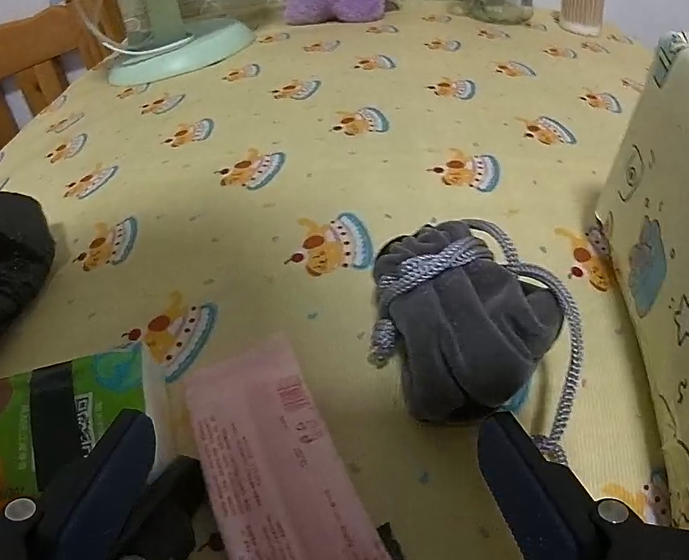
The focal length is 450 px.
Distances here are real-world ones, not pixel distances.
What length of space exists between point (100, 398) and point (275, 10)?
579 mm

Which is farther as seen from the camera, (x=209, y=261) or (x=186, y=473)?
(x=209, y=261)

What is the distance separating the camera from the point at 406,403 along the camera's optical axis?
138mm

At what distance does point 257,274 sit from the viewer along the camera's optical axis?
0.187 meters

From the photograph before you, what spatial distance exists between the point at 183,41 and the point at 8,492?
45.3 centimetres

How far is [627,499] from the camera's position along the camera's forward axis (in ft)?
0.351

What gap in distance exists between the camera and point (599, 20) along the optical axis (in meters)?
0.427

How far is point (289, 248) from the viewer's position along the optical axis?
0.196 m

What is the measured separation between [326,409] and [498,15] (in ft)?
1.648

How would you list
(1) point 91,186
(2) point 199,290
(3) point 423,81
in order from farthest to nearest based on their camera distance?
1. (3) point 423,81
2. (1) point 91,186
3. (2) point 199,290

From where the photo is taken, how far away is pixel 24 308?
0.609 feet

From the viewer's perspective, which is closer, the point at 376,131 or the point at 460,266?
the point at 460,266

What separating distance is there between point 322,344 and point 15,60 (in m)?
0.795

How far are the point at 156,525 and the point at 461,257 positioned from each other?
11.2 centimetres

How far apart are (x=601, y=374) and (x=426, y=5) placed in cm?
54.7

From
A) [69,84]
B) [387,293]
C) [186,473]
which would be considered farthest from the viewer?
[69,84]

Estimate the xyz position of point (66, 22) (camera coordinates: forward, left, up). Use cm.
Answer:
(52.2, 42.3, 40.9)

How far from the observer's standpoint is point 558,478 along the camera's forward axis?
0.078 meters

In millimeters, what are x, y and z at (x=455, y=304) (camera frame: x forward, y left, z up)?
(123, -31, -7)

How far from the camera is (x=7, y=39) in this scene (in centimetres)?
52.8

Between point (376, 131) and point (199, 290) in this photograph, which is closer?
point (199, 290)

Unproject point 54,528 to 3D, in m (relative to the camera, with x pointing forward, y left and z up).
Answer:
(0.058, 0.050, -0.043)

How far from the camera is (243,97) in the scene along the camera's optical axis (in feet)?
1.078
